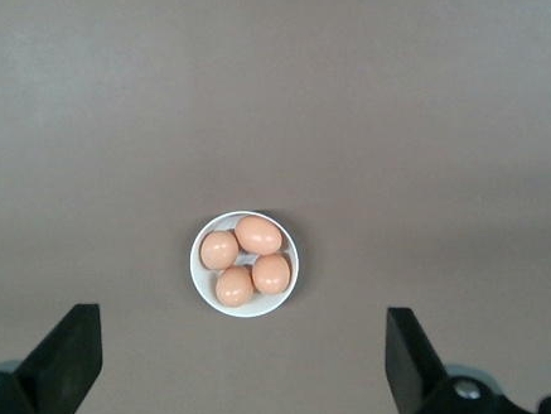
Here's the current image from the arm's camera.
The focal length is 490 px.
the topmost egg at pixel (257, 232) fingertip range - 14.2 inches
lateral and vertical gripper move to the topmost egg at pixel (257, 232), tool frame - Left: 0.3 inches, down: 3.2 inches
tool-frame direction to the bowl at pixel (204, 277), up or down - Down
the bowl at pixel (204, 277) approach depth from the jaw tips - 14.4 inches
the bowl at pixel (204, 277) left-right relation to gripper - Left
